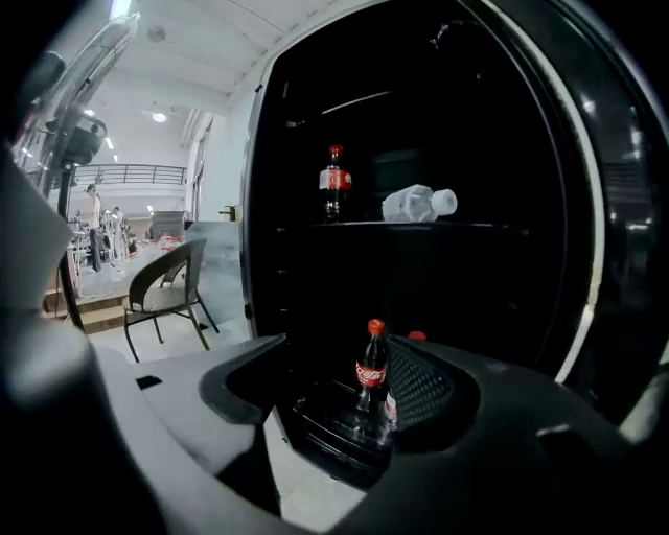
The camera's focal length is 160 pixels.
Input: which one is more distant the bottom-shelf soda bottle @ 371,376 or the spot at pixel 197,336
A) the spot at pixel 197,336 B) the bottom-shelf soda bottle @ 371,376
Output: A
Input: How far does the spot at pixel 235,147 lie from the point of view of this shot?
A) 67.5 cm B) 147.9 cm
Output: B
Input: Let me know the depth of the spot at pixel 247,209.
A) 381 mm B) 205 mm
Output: B
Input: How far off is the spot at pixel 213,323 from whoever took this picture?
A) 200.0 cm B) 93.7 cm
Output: B
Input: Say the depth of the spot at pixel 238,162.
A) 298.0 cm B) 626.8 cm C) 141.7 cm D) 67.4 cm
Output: C
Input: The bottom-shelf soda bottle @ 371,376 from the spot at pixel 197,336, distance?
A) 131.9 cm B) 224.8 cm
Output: A
